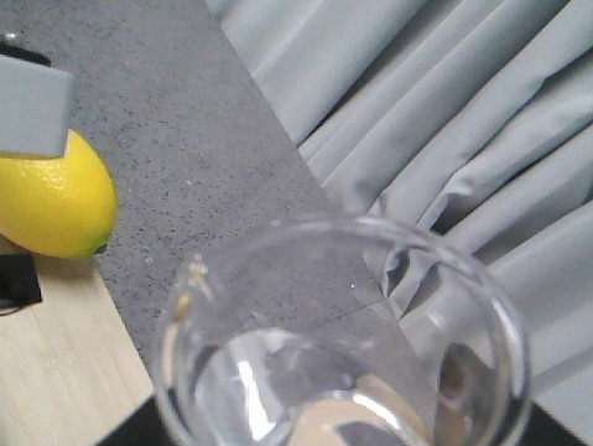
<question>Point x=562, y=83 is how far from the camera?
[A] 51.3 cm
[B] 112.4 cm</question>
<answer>[A]</answer>
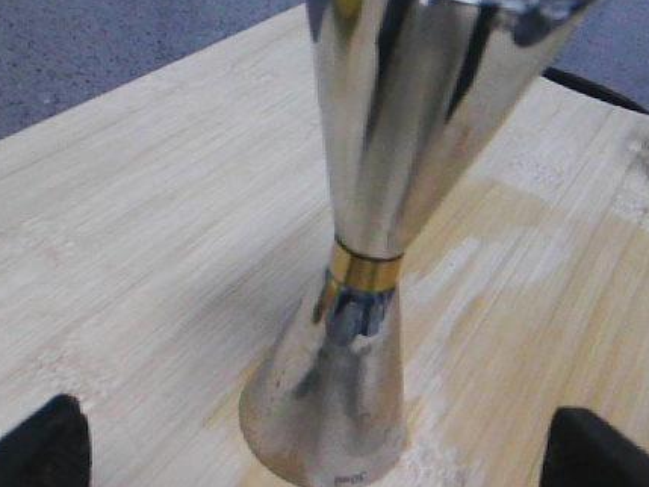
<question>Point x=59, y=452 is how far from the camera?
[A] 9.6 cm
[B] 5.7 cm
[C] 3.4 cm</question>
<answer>[A]</answer>
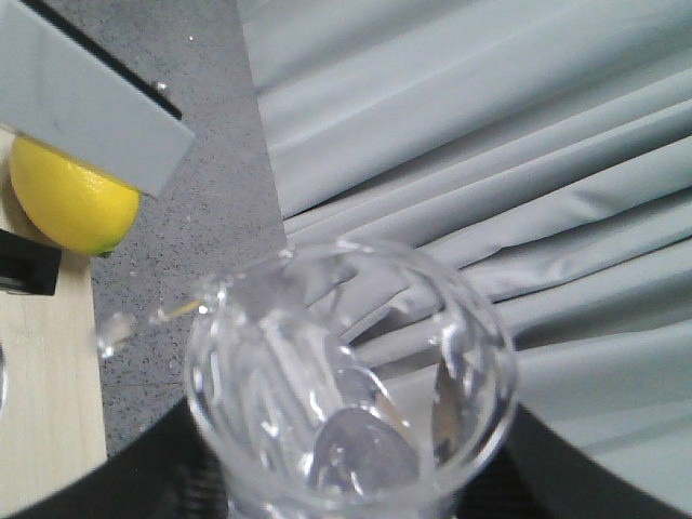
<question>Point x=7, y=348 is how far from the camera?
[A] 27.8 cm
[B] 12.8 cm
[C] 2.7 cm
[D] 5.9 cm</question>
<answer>[A]</answer>
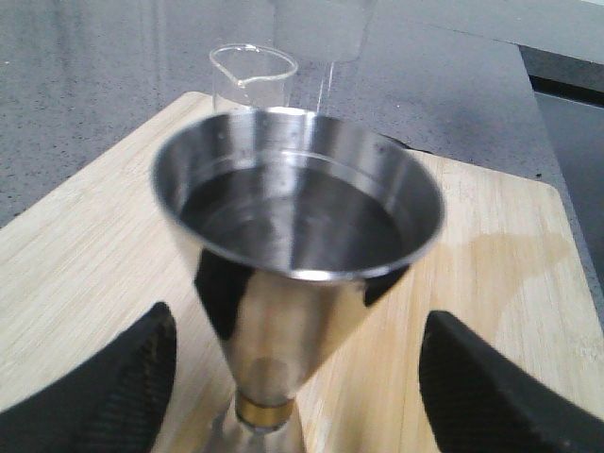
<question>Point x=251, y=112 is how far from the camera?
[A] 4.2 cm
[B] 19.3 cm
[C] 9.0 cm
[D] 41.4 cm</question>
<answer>[C]</answer>
